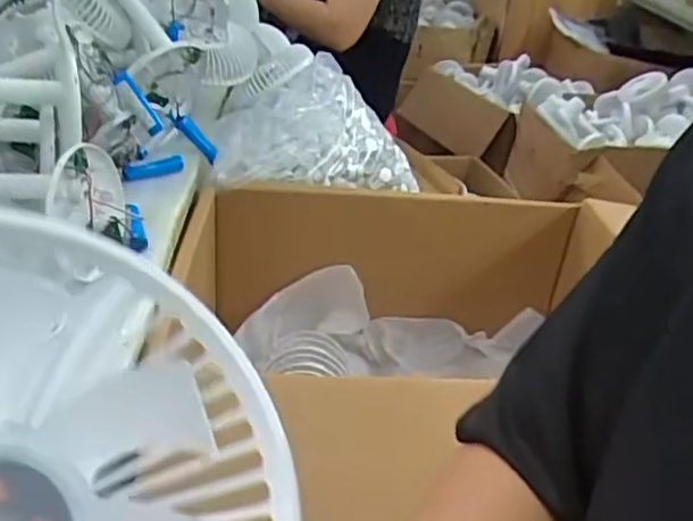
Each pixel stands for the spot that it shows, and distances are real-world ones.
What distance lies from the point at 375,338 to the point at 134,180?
0.39m

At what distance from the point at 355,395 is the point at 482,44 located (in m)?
2.10

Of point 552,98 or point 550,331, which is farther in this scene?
point 552,98

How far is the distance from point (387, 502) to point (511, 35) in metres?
1.99

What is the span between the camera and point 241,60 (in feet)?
3.38

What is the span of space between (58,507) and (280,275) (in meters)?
0.79

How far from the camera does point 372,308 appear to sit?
0.99 meters

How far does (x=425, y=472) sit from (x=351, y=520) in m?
0.07

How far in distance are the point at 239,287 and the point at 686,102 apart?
141.4cm

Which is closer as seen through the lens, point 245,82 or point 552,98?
point 245,82

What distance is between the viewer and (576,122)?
1801 millimetres

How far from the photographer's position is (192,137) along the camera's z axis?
2.865 ft

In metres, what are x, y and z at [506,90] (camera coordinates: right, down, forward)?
(0.518, -0.552, 2.313)

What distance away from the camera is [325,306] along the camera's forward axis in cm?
93.7

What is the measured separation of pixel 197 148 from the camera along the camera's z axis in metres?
0.88

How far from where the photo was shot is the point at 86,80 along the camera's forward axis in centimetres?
66.4

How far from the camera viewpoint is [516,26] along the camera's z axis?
7.325 ft

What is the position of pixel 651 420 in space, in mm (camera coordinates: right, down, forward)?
(100, 52, 233)

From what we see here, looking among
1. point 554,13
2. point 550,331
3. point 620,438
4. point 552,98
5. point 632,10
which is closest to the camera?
point 620,438

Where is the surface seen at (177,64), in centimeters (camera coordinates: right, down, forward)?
(-18.6, -21.6, 78.4)

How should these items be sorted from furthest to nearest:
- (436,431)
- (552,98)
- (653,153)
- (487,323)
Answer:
(552,98), (653,153), (487,323), (436,431)

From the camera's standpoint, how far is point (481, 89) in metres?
2.41

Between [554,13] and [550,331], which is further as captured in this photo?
[554,13]
